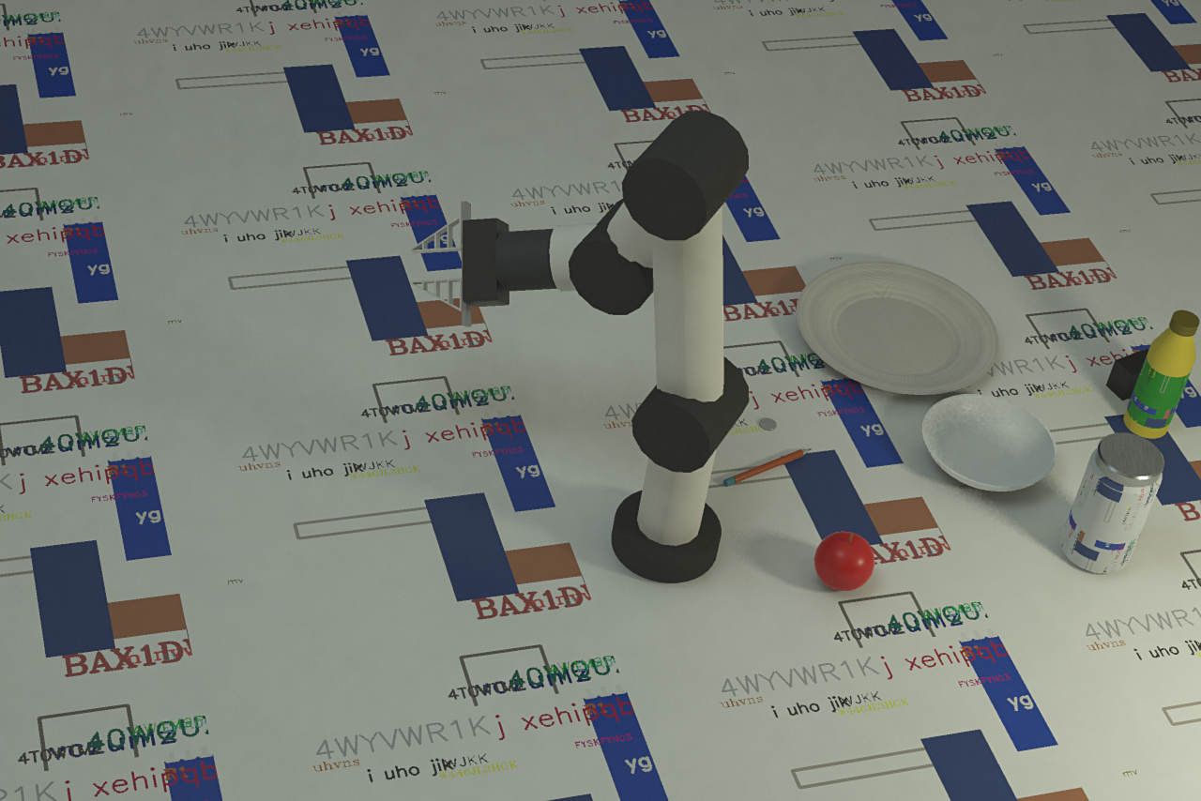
- If I'm looking through this camera, how far away is the bowl seen at x=989, y=442 in cm?
- 244 centimeters
- Quick one: depth of the plate seen at x=897, y=327 in cm?
- 257 centimeters
- Now determine: pixel x=61, y=551 or pixel x=640, y=331, which is farther from the camera?
- pixel x=640, y=331
